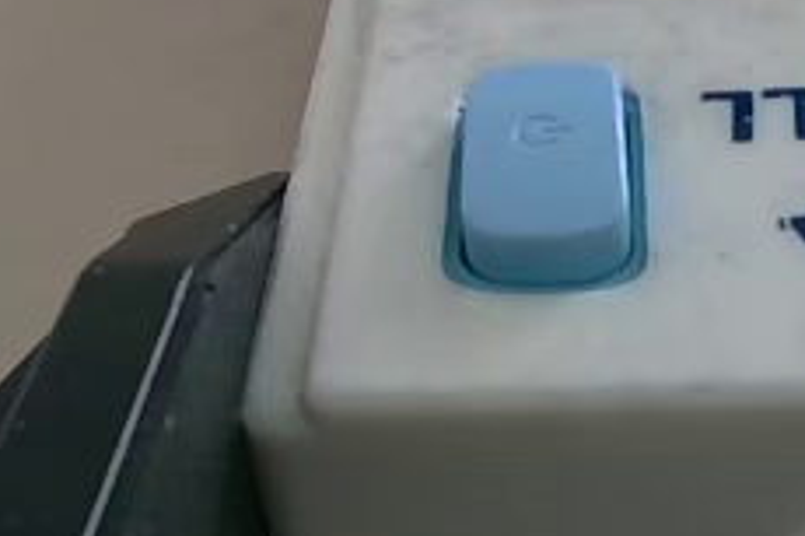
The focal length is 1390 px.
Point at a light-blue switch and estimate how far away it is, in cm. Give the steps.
Location: (544, 180)
Endpoints: (456, 175), (631, 175)
Apparent size = 631 - 456 = 175 px
True size ≈ 1.1 cm
Depth = focal length × true size / apparent size = 1390 × 1.1 / 175 = 8.7 cm
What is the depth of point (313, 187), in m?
0.093
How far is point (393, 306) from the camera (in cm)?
8.3
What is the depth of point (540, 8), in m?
0.104
